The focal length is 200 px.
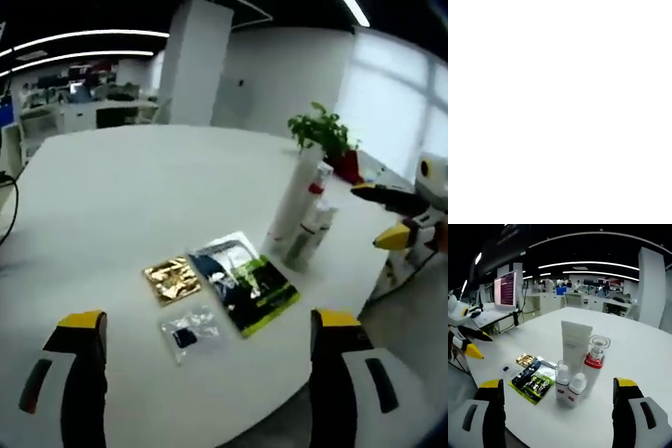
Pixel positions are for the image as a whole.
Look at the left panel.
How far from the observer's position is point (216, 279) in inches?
10.66

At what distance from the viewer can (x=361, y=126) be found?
1733 mm

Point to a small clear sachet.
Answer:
(190, 331)

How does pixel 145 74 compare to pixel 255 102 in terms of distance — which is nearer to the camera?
pixel 255 102

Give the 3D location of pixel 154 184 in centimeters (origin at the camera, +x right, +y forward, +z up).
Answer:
(-16.7, 45.0, 9.6)

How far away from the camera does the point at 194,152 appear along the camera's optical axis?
0.692 metres

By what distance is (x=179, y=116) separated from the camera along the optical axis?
2.599m

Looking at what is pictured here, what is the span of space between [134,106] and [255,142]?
174.7 cm

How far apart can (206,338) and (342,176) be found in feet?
3.739

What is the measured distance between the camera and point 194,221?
0.371m

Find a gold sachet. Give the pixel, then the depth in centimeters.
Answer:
(170,278), 25.7 centimeters

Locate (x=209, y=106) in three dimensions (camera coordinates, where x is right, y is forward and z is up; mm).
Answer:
(-197, 2755, 1883)

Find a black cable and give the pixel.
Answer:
[17,198]

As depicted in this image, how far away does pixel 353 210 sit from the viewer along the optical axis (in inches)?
25.09

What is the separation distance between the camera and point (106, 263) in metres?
0.245

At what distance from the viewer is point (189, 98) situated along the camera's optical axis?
2494mm

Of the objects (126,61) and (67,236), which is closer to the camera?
(67,236)

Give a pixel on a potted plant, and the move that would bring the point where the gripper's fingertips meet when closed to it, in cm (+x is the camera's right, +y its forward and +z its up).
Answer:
(322,136), offset (53.5, 74.5, 49.8)

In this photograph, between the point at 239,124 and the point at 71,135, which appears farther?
the point at 239,124

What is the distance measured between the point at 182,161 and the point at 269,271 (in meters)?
0.454

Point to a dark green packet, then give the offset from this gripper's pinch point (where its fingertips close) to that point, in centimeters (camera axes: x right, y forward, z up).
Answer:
(245,286), offset (4.5, 14.9, -3.9)

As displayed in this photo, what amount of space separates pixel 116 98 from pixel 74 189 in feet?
9.464
